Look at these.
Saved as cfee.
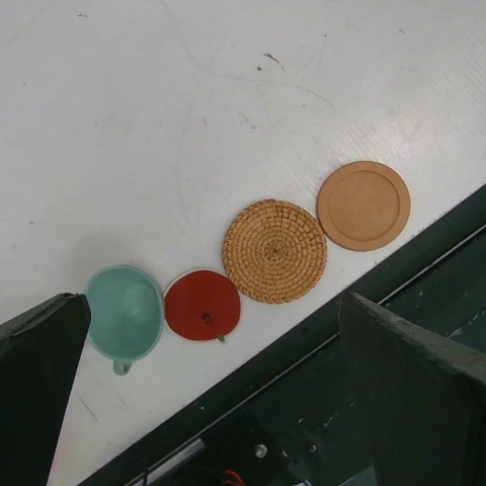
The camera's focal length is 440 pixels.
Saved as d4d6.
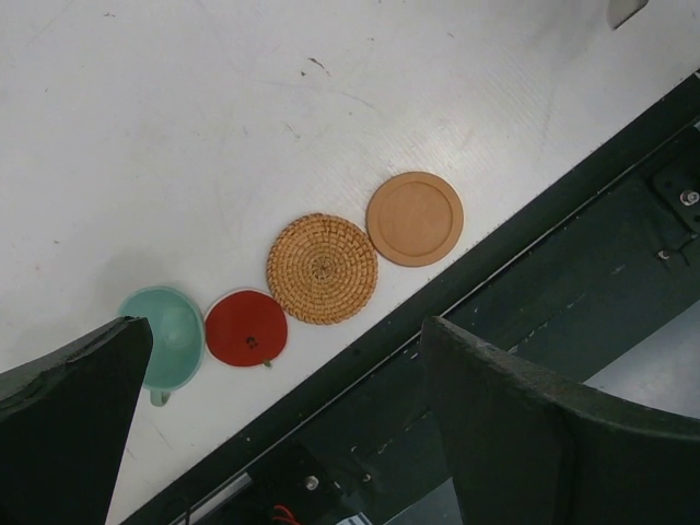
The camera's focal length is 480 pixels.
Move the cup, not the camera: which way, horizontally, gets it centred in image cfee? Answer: right
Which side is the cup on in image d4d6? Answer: left
